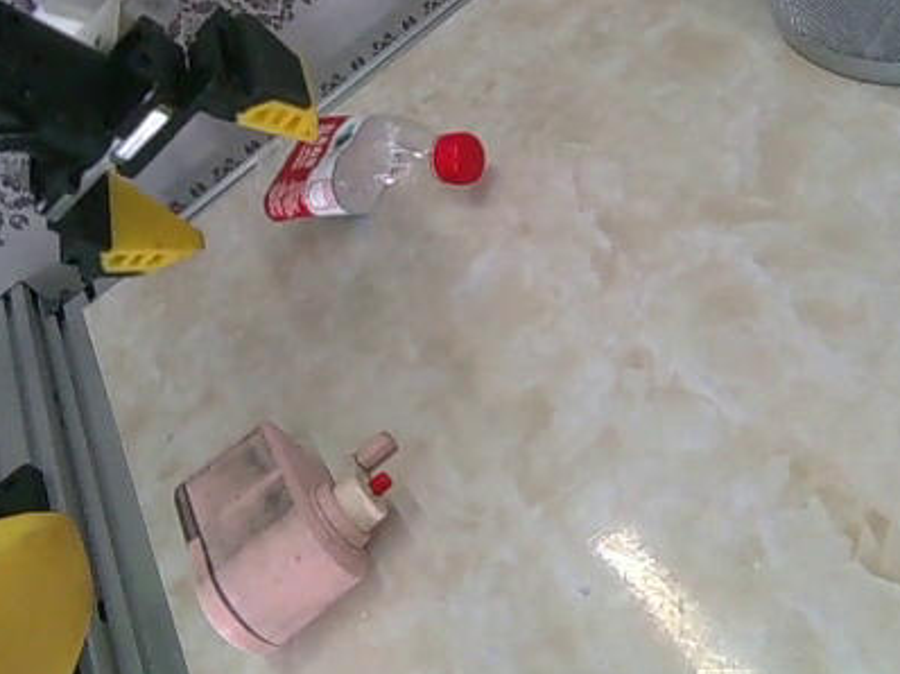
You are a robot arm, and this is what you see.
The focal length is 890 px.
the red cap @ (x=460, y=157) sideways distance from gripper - Left 1.3in.
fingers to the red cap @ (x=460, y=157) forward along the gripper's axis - 16.8in.
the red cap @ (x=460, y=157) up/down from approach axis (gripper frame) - Down 4.9in.
